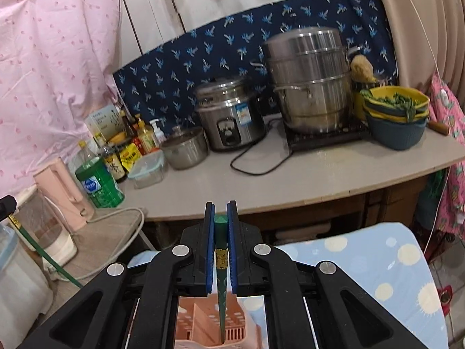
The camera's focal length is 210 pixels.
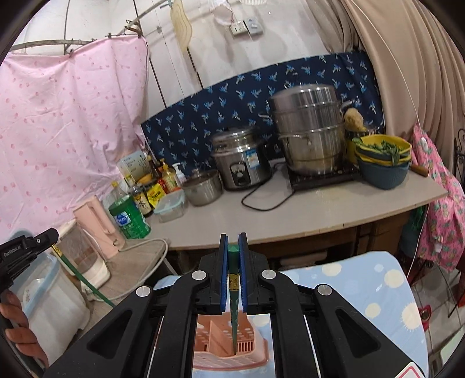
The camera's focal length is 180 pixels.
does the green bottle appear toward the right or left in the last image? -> left
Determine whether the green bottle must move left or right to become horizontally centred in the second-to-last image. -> right
